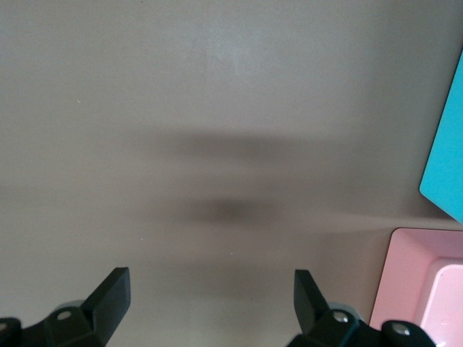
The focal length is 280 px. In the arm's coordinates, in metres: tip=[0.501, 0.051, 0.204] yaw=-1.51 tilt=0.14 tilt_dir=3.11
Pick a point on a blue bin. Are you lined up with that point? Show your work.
Blue bin: pixel (445, 155)
Where the gripper would land: (225, 180)
Gap right in the image: about 0.257 m
Gap up in the image: about 0.037 m
Image right, in the arm's axes = (cos(yaw), sin(yaw)) = (cos(-1.51), sin(-1.51)) = (0.061, -0.998)
Image up, in the arm's axes = (-sin(yaw), cos(yaw)) = (0.998, 0.061)
Move = gap right * image right + gap up * image up = 0.257 * (0.061, -0.998) + 0.037 * (0.998, 0.061) = (0.053, -0.254) m
Target = tip + move = (0.501, 0.051) + (0.053, -0.254) = (0.554, -0.203) m
Length of the move = sqrt(0.053^2 + (-0.254)^2) = 0.259 m
Lined up (within 0.02 m)? 0.259 >= 0.02, so no
